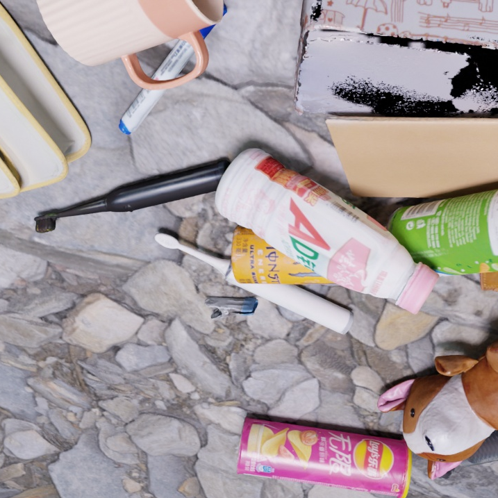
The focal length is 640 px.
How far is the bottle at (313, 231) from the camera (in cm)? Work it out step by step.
Opposite edges: (224, 171), (430, 294)
Real size across the line of sight: about 20.5 cm
Size in pixels = sqrt((430 - 224)^2 + (294 - 171)^2) = 240 px
Distance from the camera = focal length * real size / size in pixels = 640 * 20.5 / 240 = 54.7 cm
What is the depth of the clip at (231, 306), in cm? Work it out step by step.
Opposite edges: (205, 303), (258, 303)
Real size across the line of sight: about 5.6 cm
Size in pixels = 258 - 205 = 53 px
Distance from the camera = focal length * real size / size in pixels = 640 * 5.6 / 53 = 67.6 cm
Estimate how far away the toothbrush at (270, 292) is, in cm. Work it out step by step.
Opposite edges: (155, 235), (352, 325)
Real size across the line of sight: about 22.1 cm
Size in pixels = sqrt((352 - 155)^2 + (325 - 235)^2) = 217 px
Distance from the camera = focal length * real size / size in pixels = 640 * 22.1 / 217 = 65.2 cm
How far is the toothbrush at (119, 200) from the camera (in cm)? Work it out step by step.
Opposite edges: (34, 221), (224, 172)
Real size across the line of sight: about 18.6 cm
Size in pixels = sqrt((224 - 34)^2 + (221 - 172)^2) = 196 px
Distance from the camera = focal length * real size / size in pixels = 640 * 18.6 / 196 = 60.7 cm
